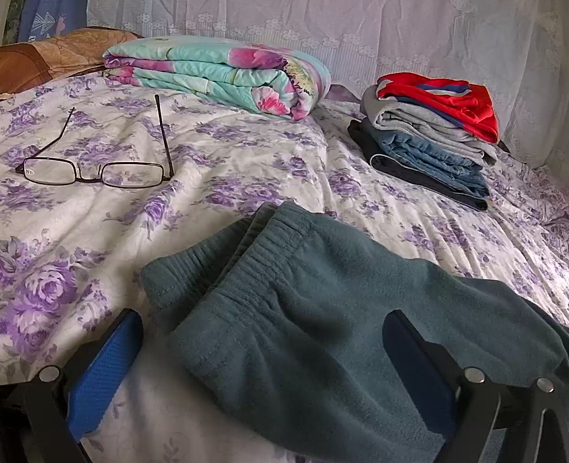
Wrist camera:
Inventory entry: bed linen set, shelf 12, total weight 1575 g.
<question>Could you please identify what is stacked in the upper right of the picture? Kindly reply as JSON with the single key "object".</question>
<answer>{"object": "folded clothes"}</answer>
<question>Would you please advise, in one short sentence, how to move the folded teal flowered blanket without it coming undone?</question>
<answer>Please support it from underneath and keep it level so that its folds stay together.</answer>
<question>Please verify whether the lens is less than 40 inches from the folded flowered blanket @ x=215, y=77. True or false?</question>
<answer>True.</answer>
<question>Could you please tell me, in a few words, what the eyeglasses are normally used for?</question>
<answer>Helping someone see clearly</answer>
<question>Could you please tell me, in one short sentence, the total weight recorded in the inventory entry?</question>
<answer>The recorded total weight is 1575 g.</answer>
